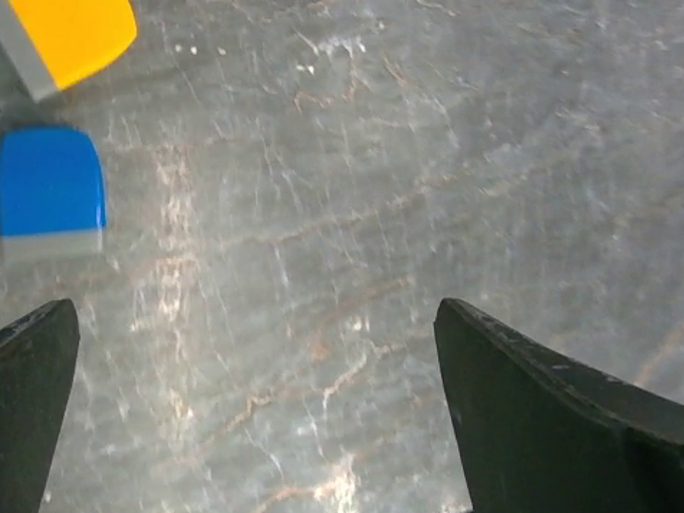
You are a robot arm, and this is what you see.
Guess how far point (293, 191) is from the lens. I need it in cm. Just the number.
31.7
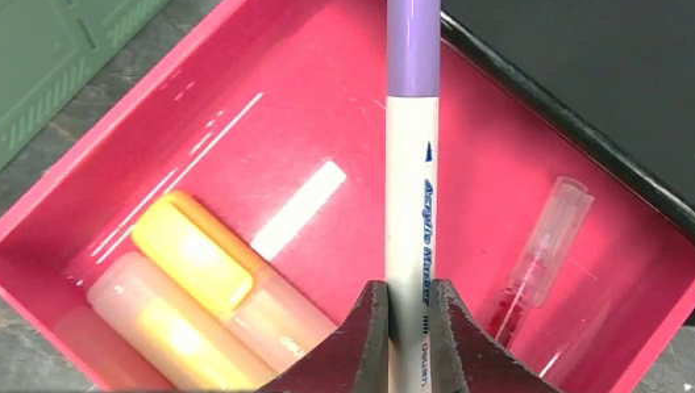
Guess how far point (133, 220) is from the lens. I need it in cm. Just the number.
19.8
